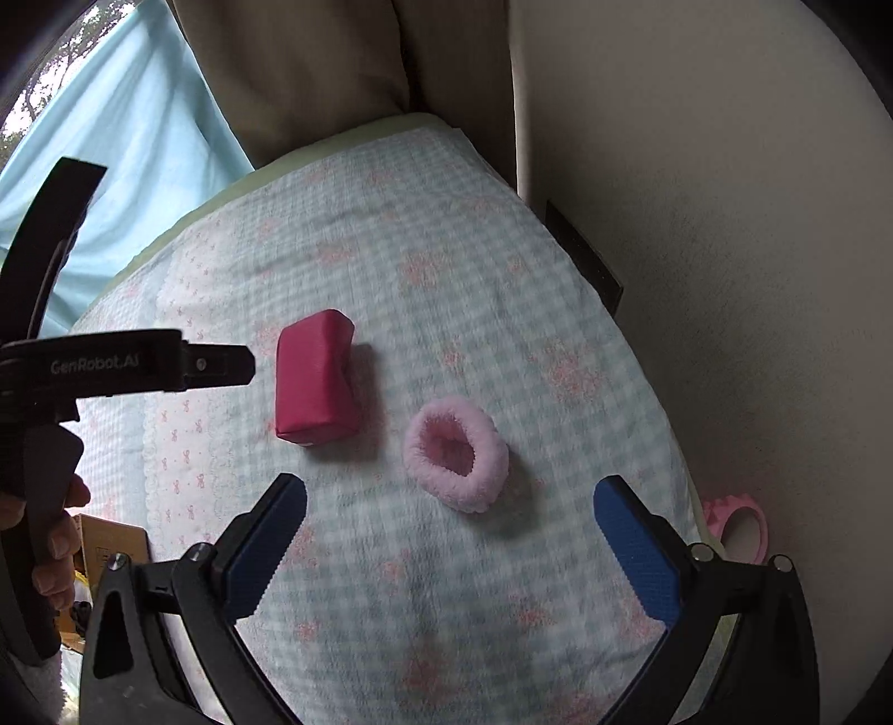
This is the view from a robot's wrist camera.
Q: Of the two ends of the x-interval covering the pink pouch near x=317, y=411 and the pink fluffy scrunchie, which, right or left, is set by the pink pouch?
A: left
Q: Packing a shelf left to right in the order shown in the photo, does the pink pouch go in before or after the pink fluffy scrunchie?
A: before
